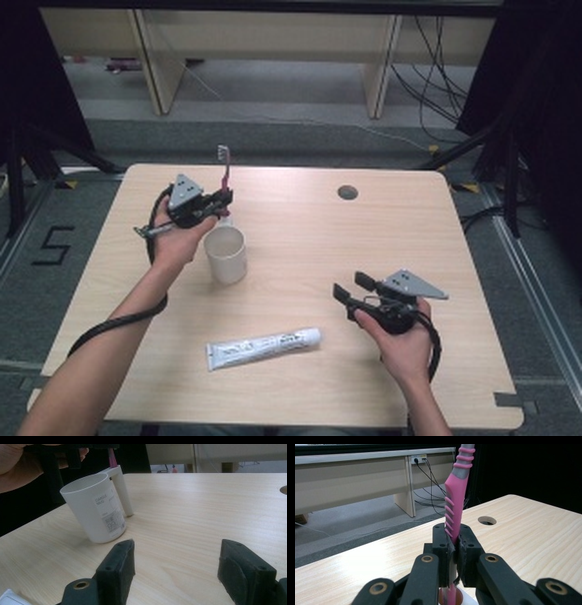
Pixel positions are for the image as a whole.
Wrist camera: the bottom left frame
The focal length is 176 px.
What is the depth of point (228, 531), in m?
0.252
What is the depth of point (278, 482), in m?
0.338
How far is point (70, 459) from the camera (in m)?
0.282
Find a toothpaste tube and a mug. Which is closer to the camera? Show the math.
Toothpaste tube: pixel (10, 604), depth ≈ 20.3 cm
Mug: pixel (96, 511), depth ≈ 25.9 cm
Compare the depths: 20.3 < 25.9
Answer: toothpaste tube
